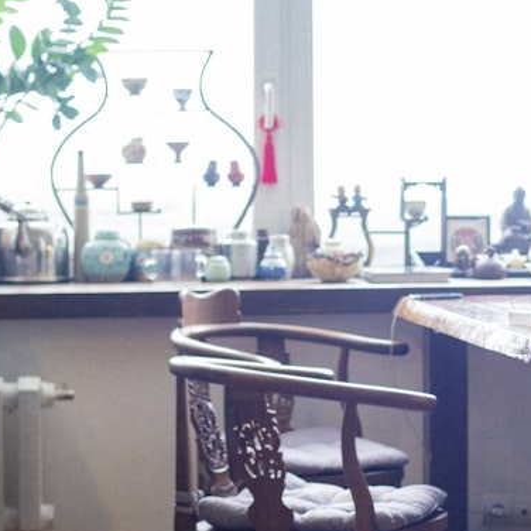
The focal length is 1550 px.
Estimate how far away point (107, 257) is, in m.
4.516
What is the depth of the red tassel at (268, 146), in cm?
472.7
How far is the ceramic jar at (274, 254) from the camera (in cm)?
460.9
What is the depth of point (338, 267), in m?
4.496
